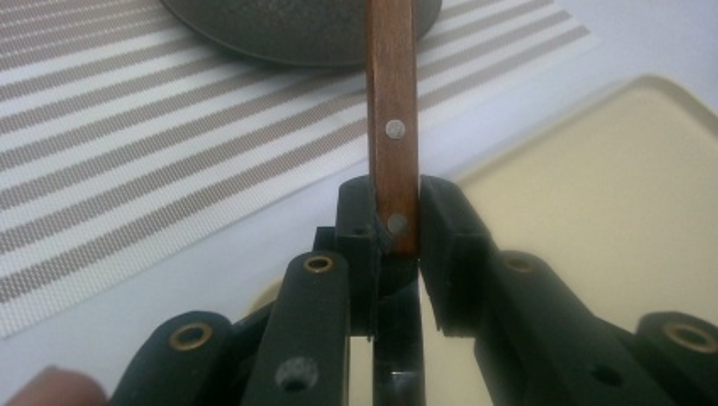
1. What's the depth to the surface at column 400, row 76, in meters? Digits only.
0.098
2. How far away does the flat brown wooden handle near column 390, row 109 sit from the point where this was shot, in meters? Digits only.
0.097
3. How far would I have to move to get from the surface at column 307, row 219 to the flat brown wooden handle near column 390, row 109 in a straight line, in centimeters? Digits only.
11.3
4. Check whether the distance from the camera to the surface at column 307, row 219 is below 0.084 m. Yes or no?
no
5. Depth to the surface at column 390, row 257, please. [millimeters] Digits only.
96
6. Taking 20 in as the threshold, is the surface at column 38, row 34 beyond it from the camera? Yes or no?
no
